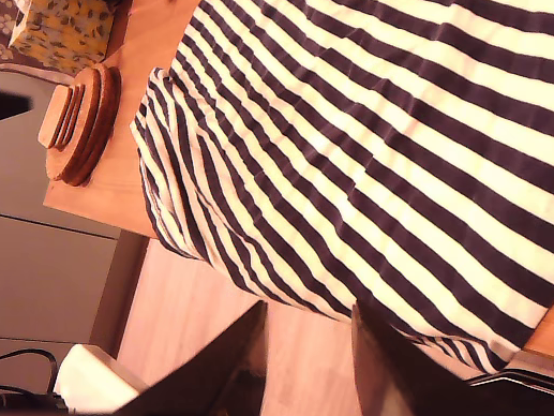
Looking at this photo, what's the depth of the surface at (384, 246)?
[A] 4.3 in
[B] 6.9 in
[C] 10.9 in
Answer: C
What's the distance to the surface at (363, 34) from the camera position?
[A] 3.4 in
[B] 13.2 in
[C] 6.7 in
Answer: B
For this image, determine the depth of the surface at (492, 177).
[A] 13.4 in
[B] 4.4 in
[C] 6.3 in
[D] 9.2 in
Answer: D
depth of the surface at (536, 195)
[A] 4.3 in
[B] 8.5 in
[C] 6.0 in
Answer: B
